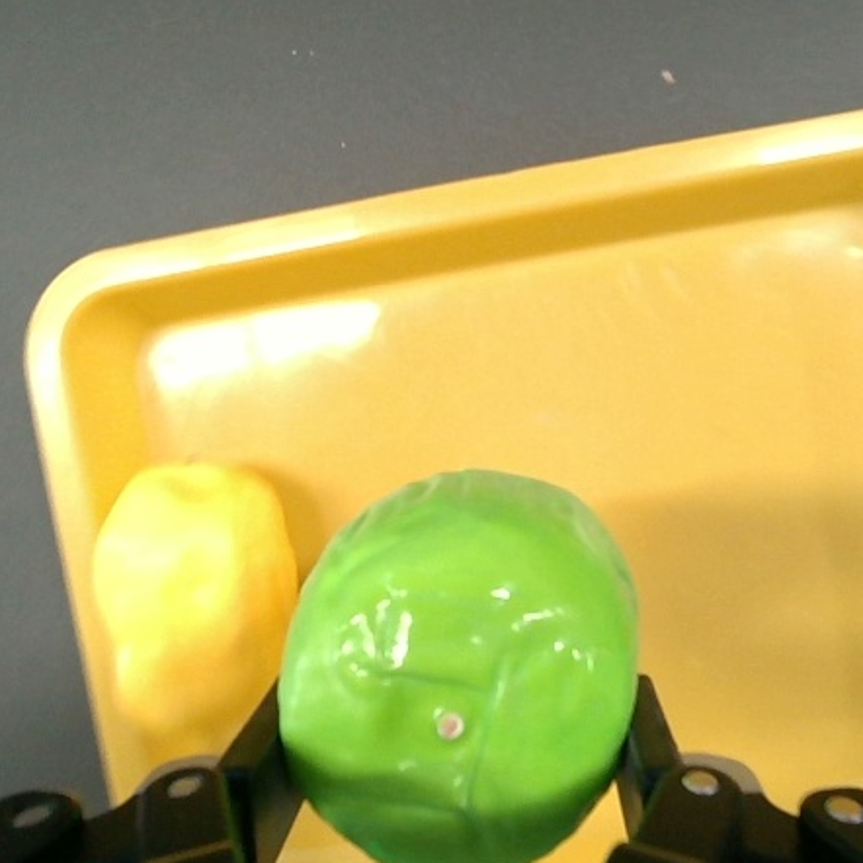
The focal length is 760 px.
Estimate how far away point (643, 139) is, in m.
0.27
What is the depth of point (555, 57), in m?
0.27
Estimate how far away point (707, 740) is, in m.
0.28
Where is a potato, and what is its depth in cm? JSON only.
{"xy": [188, 590], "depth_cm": 23.2}
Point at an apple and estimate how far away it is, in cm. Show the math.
Pixel: (455, 668)
Opposite edges: (287, 644), (632, 705)
Size in the image = sqrt((632 - 287)^2 + (705 - 644)^2) = 350 px
True size ≈ 5.9 cm
Depth = focal length * true size / size in the image = 760 * 5.9 / 350 = 12.8 cm
